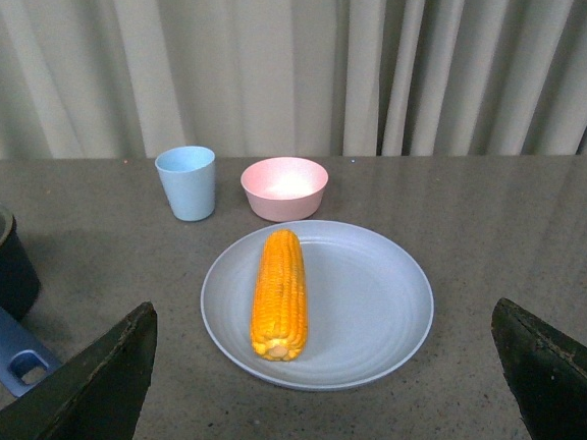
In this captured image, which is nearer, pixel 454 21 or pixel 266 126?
pixel 454 21

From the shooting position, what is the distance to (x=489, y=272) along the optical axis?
45.6 centimetres

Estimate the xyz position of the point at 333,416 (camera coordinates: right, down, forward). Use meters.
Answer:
(0.031, 0.154, 0.316)

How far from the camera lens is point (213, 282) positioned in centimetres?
40.9

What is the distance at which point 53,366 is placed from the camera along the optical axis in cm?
24.9

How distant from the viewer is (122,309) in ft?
1.35

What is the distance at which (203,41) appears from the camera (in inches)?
24.67

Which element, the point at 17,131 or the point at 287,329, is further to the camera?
the point at 17,131

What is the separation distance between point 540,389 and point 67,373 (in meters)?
0.09

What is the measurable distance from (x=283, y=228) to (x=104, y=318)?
0.21 metres

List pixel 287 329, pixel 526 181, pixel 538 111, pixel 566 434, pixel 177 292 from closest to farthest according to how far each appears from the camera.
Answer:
pixel 566 434 → pixel 287 329 → pixel 177 292 → pixel 526 181 → pixel 538 111

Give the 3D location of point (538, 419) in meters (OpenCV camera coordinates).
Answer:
(0.051, 0.042, 0.084)

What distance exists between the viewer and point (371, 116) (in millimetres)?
664

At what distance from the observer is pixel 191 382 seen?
341 millimetres

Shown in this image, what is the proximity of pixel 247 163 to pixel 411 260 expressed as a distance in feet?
1.17

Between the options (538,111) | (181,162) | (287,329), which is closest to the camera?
(287,329)

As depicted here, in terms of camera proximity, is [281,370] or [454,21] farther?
[454,21]

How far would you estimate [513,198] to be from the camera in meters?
0.59

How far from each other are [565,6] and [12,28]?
789 mm

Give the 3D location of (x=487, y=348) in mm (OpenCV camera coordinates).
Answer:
(177, 118, 369)

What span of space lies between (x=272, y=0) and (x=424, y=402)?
0.53 metres

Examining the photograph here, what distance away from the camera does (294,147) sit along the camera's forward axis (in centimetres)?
69.7

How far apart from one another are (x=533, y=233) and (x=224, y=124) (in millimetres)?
504
